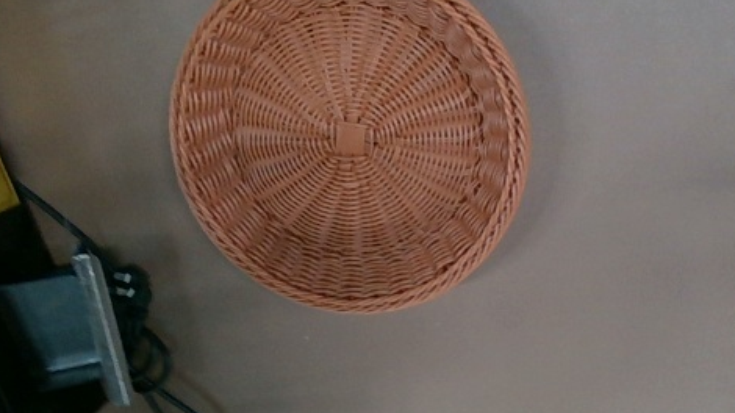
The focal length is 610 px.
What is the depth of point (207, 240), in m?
0.590
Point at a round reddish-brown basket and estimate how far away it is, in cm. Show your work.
Position in the image: (351, 130)
Opposite edges: (171, 130), (527, 130)
Apparent size = 527 − 171 = 356 px
Actual size ≈ 28.7 cm
Depth = focal length × actual size / apparent size = 610 × 28.7 / 356 = 49.2 cm
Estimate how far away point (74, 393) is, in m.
0.609
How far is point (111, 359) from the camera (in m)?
0.548
